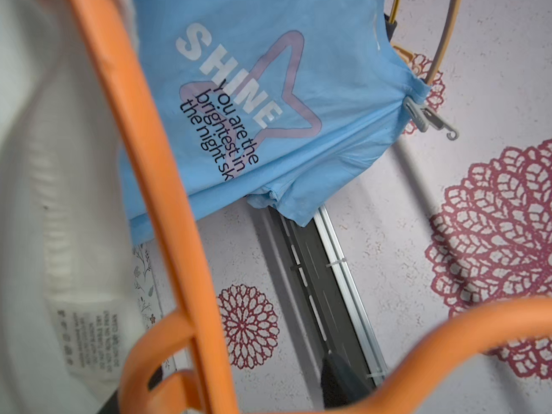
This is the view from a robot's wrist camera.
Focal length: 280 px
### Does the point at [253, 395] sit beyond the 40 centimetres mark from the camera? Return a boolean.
True

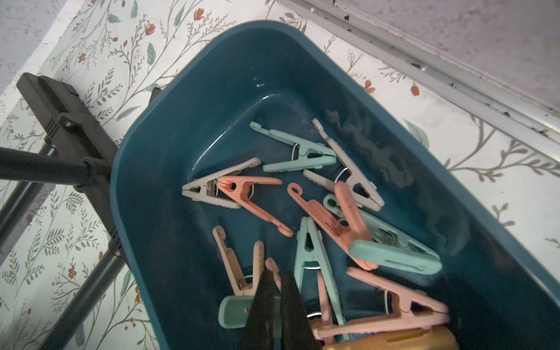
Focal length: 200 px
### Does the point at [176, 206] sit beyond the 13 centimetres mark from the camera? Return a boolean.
True

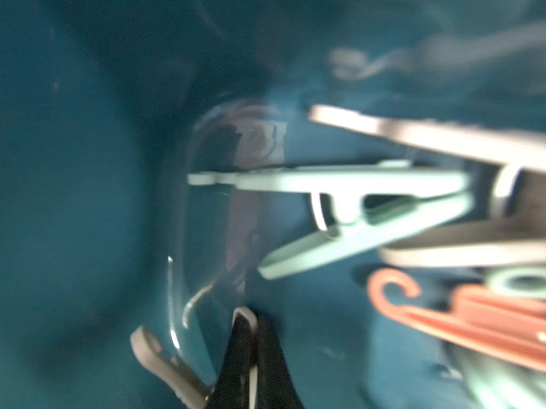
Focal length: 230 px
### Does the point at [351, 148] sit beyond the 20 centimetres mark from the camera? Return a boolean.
False

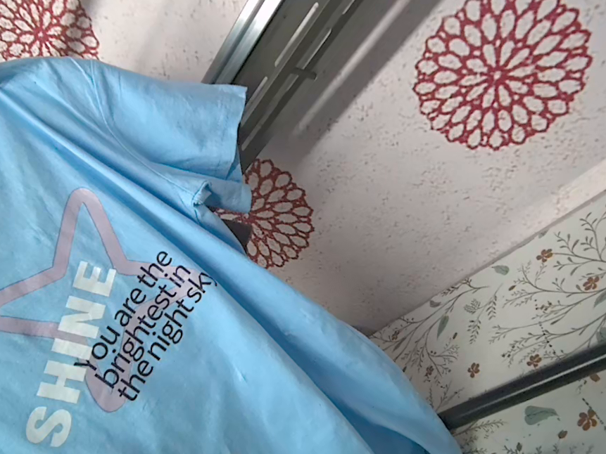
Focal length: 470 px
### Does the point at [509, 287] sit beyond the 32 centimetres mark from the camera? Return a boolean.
True

